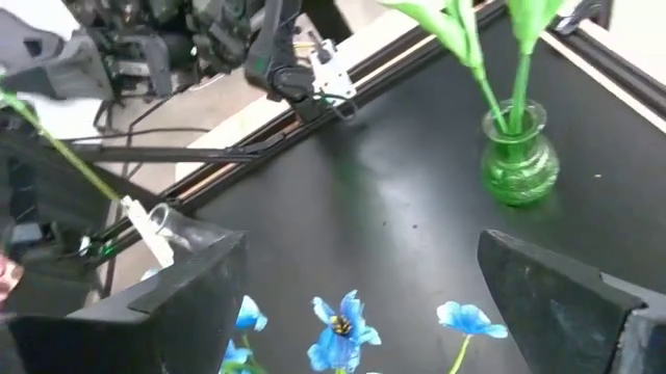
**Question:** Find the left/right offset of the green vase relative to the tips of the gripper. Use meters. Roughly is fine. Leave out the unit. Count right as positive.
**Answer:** 0.17

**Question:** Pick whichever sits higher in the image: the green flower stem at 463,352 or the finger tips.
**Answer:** the finger tips

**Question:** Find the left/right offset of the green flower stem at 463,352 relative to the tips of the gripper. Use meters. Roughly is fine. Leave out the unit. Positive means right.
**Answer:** 0.12

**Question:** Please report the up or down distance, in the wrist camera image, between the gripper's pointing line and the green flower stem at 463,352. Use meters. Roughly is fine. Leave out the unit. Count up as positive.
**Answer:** -0.23

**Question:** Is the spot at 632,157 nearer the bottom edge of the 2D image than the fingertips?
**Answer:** no

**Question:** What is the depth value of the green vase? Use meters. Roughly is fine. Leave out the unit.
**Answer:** 0.33

